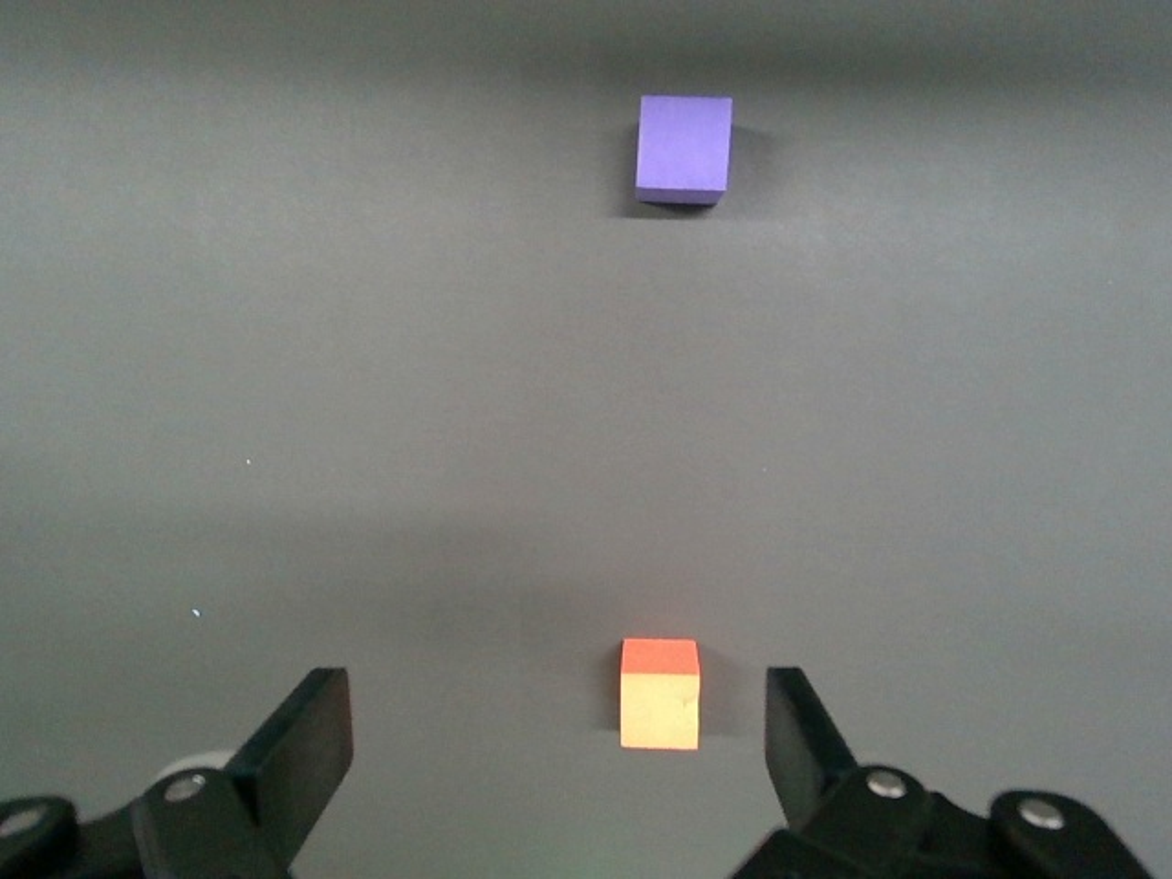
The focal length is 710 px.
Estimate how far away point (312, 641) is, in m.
0.62
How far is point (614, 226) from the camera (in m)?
0.54
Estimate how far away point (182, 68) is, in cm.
55.1
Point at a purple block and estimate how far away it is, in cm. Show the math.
Position in the image: (685, 132)
Endpoints: (637, 147), (727, 152)
Apparent size = sqrt((727 - 637)**2 + (152 - 147)**2) = 90 px
True size ~ 6.0 cm
Depth = focal length * true size / apparent size = 710 * 6.0 / 90 = 47.3 cm
